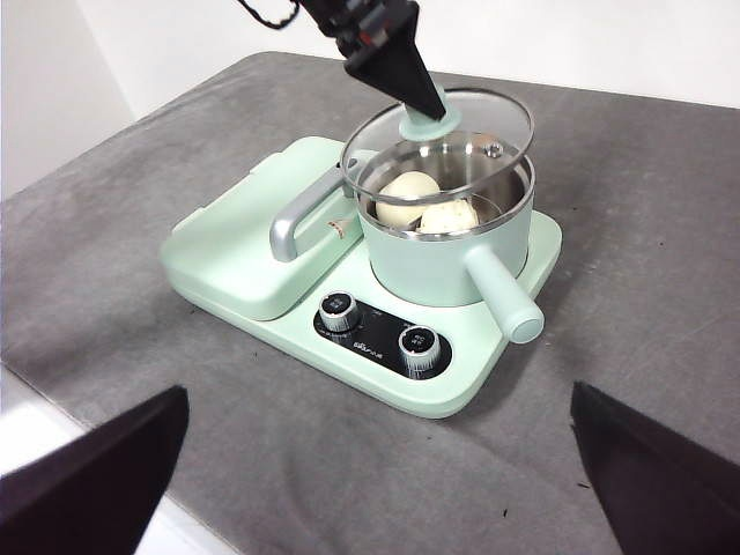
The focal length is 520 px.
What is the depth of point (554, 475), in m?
0.398
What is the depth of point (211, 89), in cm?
103.2
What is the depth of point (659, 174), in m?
0.638
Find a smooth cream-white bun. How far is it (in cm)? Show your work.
Location: (456, 214)
Opposite edges: (421, 219), (476, 212)
Apparent size = sqrt((476 - 421)^2 + (219 - 212)^2) = 55 px
Physical size ≈ 4.6 cm
Depth = focal length * physical size / apparent size = 520 * 4.6 / 55 = 43.5 cm
